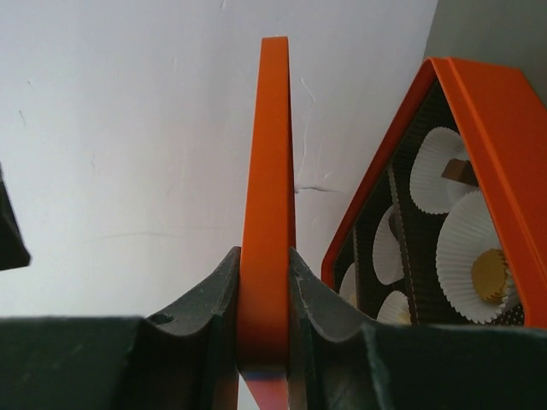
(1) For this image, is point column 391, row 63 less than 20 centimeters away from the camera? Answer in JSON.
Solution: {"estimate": false}
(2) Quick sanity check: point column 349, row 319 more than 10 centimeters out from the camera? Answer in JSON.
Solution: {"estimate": false}
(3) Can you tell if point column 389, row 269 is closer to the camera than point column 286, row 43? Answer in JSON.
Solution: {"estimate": false}
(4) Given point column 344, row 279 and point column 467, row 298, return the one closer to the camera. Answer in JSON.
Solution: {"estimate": "point column 467, row 298"}
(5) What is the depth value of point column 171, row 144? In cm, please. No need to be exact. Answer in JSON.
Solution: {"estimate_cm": 49}
